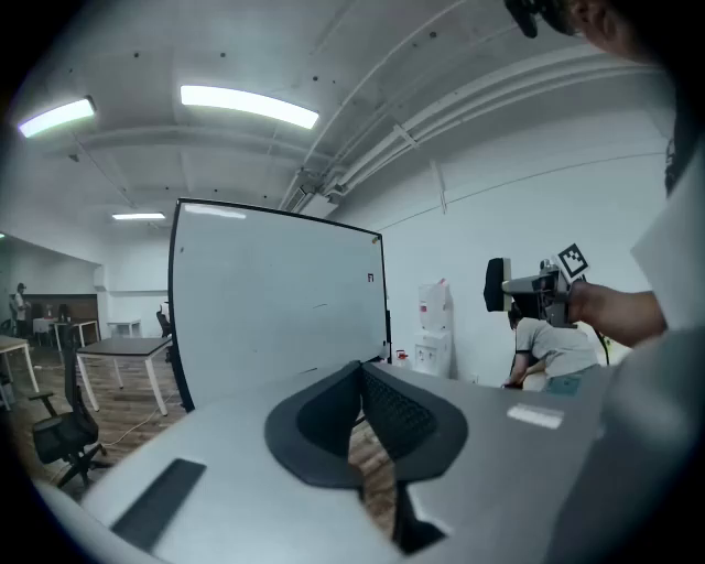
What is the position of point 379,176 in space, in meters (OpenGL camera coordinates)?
(0.406, 1.662, -2.384)

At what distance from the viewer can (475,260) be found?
4.501ft

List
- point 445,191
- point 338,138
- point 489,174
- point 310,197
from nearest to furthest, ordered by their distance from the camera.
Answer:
point 489,174 < point 445,191 < point 338,138 < point 310,197

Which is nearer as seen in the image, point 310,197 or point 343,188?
point 343,188

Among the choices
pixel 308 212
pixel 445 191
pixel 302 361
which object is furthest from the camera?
pixel 308 212

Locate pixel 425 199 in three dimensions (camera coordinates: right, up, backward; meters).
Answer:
(0.855, 0.968, -1.782)

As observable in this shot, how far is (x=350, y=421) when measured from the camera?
3.51 inches

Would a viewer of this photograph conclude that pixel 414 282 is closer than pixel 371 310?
No

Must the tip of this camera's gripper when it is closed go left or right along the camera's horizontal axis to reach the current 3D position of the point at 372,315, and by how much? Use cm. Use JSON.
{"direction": "right", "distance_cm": 12.3}

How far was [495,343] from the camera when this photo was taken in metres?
1.201

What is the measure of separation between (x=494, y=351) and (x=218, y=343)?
199.6 cm

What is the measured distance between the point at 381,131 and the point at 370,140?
0.207 meters

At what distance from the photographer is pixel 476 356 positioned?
1.322 metres

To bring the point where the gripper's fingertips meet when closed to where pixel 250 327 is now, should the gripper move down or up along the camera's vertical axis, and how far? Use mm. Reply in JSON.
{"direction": "down", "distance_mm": 151}

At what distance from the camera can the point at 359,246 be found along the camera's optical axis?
109.8 centimetres

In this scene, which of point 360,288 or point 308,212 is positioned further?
point 308,212

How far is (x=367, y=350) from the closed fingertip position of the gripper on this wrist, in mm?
1058

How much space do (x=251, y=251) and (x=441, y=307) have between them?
1.581 m

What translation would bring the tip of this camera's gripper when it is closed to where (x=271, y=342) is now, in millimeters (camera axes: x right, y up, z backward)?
(-387, -229, -586)

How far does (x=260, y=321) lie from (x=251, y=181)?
348.2 centimetres

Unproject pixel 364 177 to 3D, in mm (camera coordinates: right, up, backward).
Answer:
(136, 1399, -2042)

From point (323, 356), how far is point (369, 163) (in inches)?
85.12

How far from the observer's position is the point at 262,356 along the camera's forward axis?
0.663m

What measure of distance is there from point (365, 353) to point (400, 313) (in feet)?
3.718

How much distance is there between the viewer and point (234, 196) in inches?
123.48

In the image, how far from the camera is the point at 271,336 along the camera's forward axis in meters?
0.699

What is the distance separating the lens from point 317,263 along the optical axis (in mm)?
887
